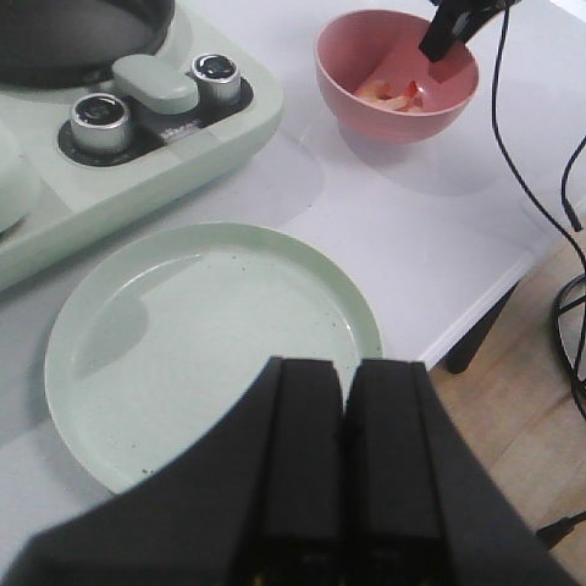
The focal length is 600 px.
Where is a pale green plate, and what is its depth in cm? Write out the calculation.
Pixel: (202, 341)
Edge pixels: (46, 401), (345, 274)
Size in the image = √((345 − 46)² + (401 − 274)²) = 325 px
Real size ≈ 18.4 cm
Depth = focal length × real size / size in the image = 600 × 18.4 / 325 = 34.0 cm
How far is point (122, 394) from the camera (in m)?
0.33
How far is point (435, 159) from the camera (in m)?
0.51
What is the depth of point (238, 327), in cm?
37.0
